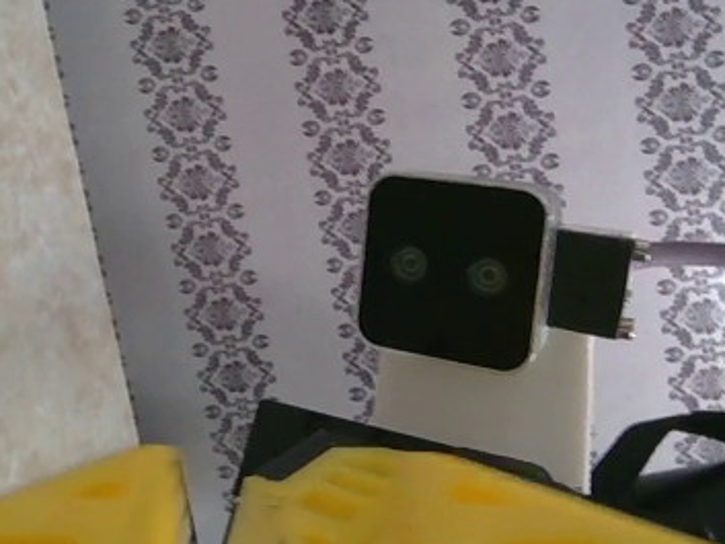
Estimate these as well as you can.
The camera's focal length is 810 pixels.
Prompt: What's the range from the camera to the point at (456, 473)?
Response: 0.088 m

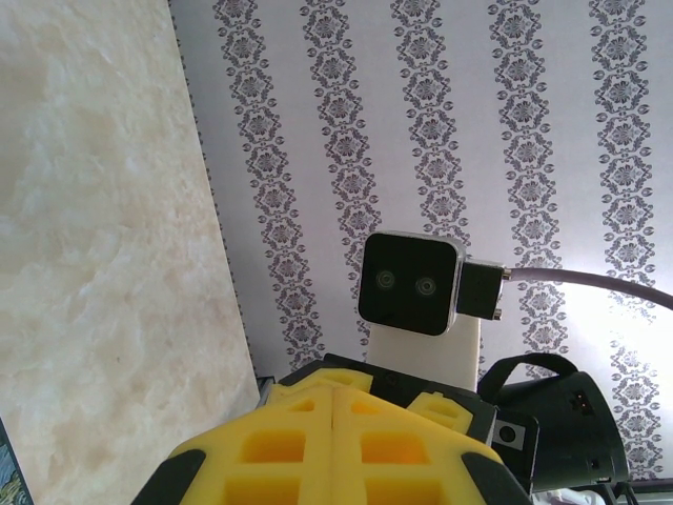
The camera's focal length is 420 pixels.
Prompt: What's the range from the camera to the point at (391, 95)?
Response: 0.631 m

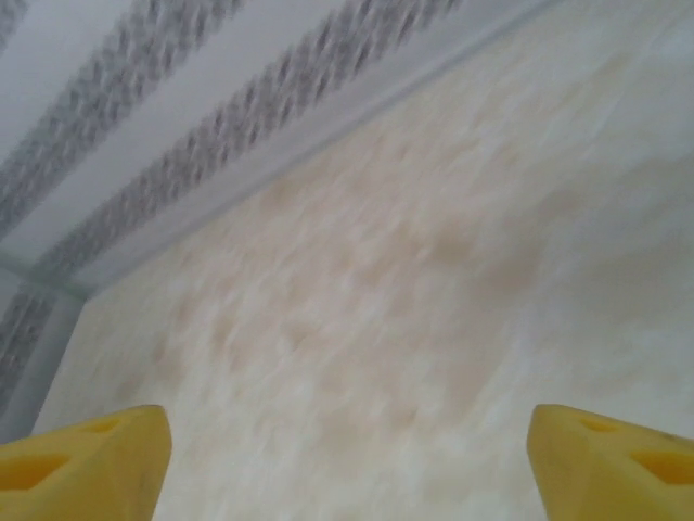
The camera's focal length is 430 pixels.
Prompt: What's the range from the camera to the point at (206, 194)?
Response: 0.658 m

